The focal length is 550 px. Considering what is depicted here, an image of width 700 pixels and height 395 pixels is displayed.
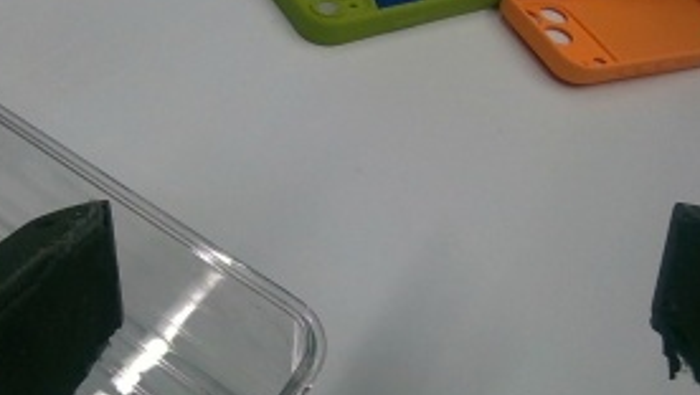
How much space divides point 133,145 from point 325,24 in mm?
108

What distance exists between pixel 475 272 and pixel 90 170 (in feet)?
0.48

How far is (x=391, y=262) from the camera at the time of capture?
0.20 m

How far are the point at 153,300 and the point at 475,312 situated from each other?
10.9 cm

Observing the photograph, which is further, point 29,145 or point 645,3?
point 645,3

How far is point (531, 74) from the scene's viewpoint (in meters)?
0.28

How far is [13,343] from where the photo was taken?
6.0 centimetres

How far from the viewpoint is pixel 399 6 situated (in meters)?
0.28

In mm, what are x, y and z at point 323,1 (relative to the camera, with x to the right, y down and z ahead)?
(-14, -99, 275)

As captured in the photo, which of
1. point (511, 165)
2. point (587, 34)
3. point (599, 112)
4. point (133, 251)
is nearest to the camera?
point (133, 251)

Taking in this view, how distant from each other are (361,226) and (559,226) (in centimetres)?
8.0

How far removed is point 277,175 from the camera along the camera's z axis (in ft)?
0.71

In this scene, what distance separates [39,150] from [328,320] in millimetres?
129

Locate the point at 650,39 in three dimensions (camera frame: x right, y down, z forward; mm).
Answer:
(170, -90, 312)

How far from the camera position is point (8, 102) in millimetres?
220

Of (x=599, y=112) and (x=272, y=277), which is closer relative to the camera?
(x=272, y=277)

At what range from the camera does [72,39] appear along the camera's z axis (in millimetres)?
247

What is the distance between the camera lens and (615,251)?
21.8 cm

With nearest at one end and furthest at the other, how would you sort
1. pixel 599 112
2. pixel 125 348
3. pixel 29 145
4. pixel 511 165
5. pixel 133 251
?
pixel 125 348 → pixel 133 251 → pixel 29 145 → pixel 511 165 → pixel 599 112

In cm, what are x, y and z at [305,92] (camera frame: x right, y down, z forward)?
(-2.0, -4.8, 24.7)

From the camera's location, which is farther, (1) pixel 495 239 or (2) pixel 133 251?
(1) pixel 495 239

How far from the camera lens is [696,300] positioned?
0.08 metres

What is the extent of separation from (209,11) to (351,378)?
0.20 m
